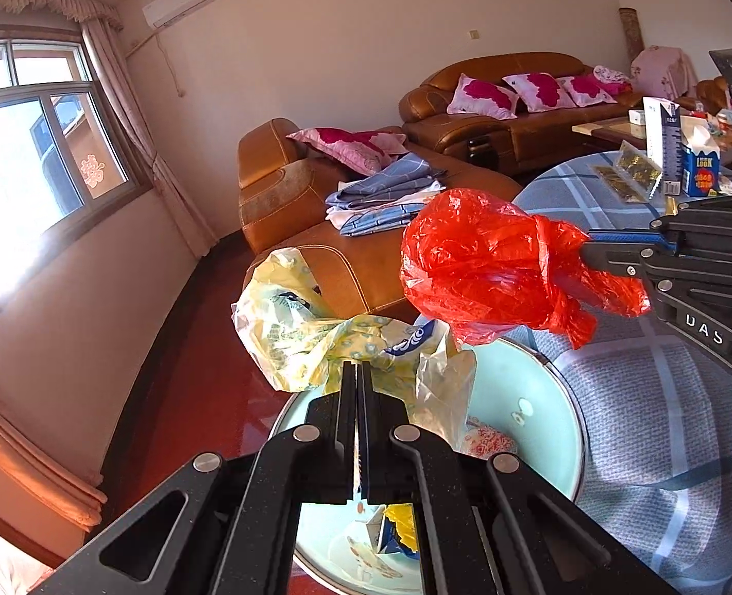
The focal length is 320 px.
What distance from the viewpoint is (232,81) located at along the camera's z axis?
1.93 meters

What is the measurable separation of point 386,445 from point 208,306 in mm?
2076

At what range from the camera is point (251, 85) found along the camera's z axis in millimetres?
1984

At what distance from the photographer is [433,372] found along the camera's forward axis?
110mm

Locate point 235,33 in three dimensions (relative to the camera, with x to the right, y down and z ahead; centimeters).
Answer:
(-101.4, -209.0, 169.9)

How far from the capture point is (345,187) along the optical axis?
1.19 metres

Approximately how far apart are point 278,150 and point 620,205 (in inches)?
51.98

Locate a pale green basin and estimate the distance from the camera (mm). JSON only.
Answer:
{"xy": [534, 393], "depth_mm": 217}

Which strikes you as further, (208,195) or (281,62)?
(208,195)

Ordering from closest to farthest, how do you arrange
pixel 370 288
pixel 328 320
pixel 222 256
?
1. pixel 328 320
2. pixel 370 288
3. pixel 222 256

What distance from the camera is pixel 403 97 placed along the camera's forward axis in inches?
86.87

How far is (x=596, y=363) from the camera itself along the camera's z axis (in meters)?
0.16

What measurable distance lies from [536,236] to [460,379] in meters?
0.10

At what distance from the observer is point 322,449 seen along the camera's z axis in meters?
0.08

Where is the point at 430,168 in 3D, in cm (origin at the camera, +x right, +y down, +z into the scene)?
(22.1, -43.7, 100.5)

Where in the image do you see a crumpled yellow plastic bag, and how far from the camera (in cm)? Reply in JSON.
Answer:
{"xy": [292, 336], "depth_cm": 14.4}

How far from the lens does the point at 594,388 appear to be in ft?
0.51

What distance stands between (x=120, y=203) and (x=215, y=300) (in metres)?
0.94

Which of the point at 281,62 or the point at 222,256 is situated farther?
the point at 222,256

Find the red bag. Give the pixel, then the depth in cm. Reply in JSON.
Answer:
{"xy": [488, 274], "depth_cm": 16.9}
